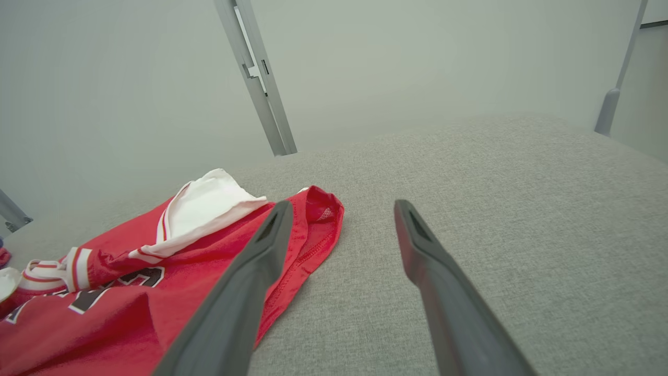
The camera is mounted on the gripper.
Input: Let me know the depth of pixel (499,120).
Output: about 416 mm
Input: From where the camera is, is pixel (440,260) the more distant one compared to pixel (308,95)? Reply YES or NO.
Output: NO
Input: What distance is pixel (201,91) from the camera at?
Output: about 690 mm
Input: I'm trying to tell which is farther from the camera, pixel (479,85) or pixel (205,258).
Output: pixel (479,85)
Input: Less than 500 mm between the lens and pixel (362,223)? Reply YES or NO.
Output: YES
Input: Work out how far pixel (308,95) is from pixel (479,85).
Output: about 461 mm
